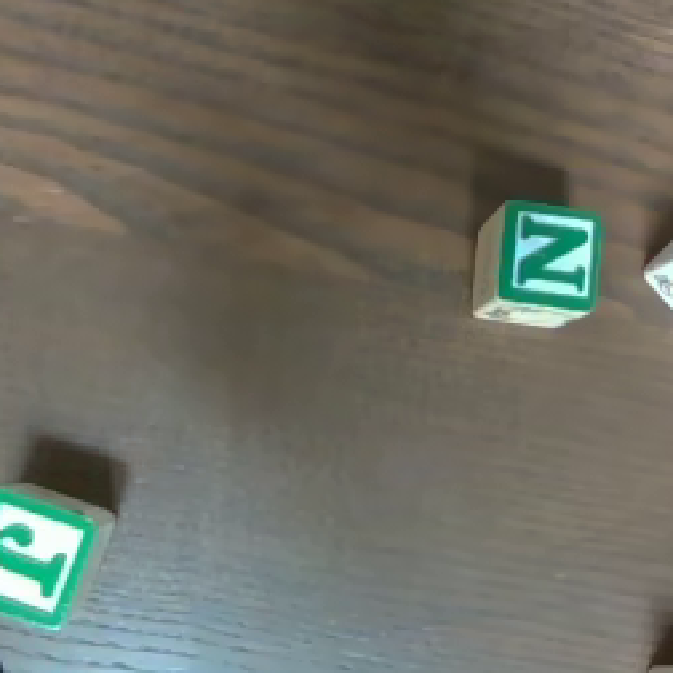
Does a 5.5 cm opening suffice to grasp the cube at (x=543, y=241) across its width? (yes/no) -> yes
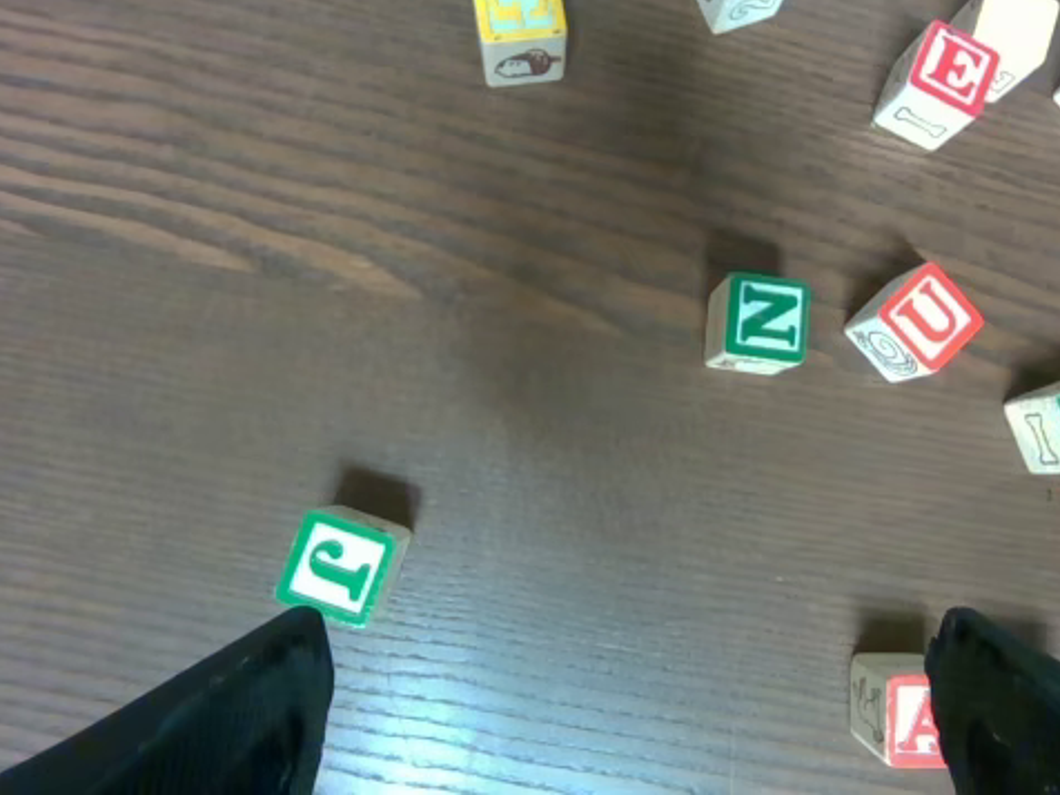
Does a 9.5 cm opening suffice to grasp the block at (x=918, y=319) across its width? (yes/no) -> yes
